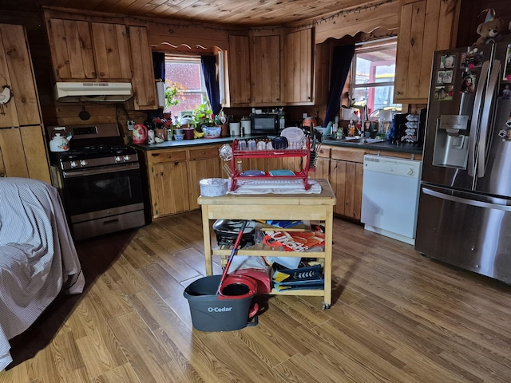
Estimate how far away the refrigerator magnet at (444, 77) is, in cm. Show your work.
Opposite edges: (437, 76), (452, 76)
Physical size ≈ 11.7 cm
Apparent size = 452 - 437 = 15 px
Focal length ≈ 340 px
Depth = focal length * physical size / apparent size = 340 * 11.7 / 15 = 265.2 cm
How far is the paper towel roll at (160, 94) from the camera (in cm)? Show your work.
Opposite edges: (160, 81), (162, 108)
Physical size ≈ 32.5 cm
Apparent size = sqrt((162 - 160)^2 + (108 - 81)^2) = 27 px
Depth = focal length * physical size / apparent size = 340 * 32.5 / 27 = 409.3 cm
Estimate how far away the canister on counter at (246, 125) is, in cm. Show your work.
Opposite edges: (245, 117), (245, 135)
Physical size ≈ 25.3 cm
Apparent size = 135 - 117 = 18 px
Depth = focal length * physical size / apparent size = 340 * 25.3 / 18 = 477.9 cm
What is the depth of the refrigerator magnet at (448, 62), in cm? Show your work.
Opposite edges: (440, 61), (454, 61)
Physical size ≈ 10.6 cm
Apparent size = 454 - 440 = 14 px
Depth = focal length * physical size / apparent size = 340 * 10.6 / 14 = 257.4 cm
